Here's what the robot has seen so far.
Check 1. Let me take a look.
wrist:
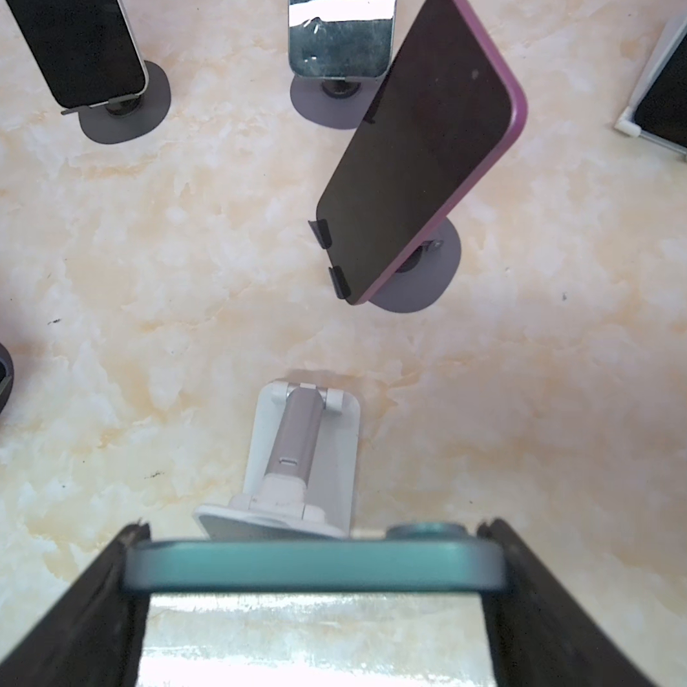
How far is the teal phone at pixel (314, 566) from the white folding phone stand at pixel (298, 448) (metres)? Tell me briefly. roughly 0.153 m
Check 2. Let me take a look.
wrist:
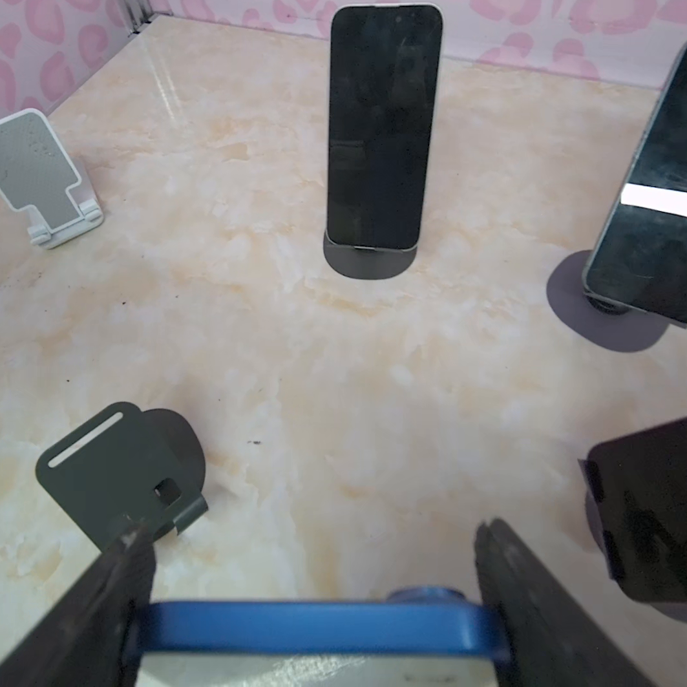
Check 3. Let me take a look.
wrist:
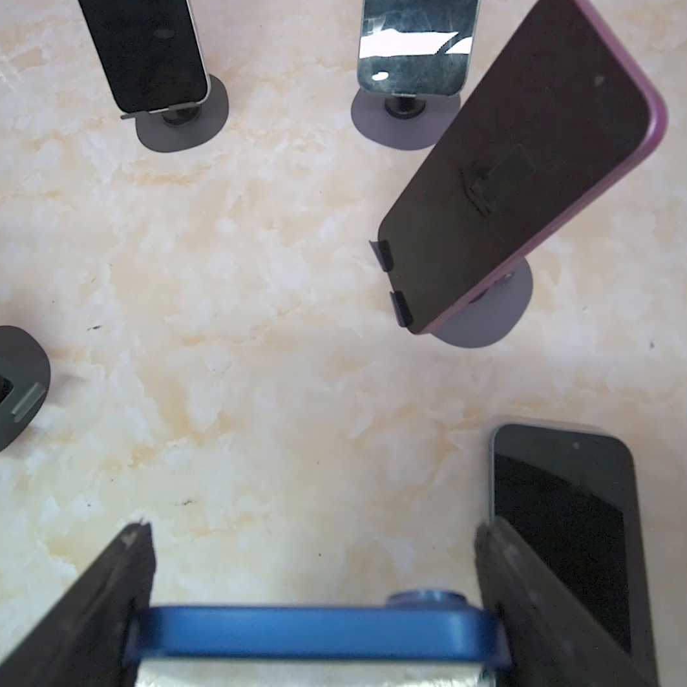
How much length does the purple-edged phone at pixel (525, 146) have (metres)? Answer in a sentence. That's around 0.144 m.
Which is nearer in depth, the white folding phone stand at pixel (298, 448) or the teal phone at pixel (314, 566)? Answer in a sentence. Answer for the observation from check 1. The teal phone is nearer the lens.
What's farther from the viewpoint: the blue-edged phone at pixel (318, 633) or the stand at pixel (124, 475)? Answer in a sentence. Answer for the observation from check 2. The stand is deeper.
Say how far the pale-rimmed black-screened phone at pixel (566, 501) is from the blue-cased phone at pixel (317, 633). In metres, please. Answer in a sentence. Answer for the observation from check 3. It's about 0.205 m.
